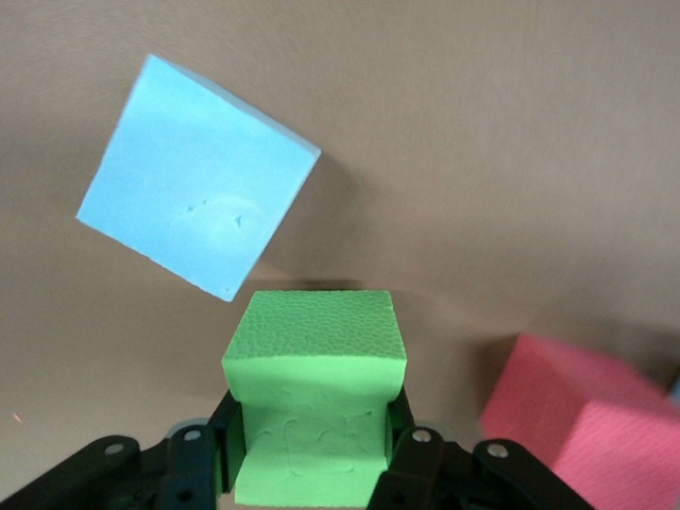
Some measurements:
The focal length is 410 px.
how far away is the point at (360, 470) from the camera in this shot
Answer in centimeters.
14.2

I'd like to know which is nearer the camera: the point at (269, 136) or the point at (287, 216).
point at (269, 136)

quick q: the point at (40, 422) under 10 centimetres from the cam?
no

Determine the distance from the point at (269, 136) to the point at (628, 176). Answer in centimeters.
17.1

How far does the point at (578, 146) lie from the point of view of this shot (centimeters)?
18.9

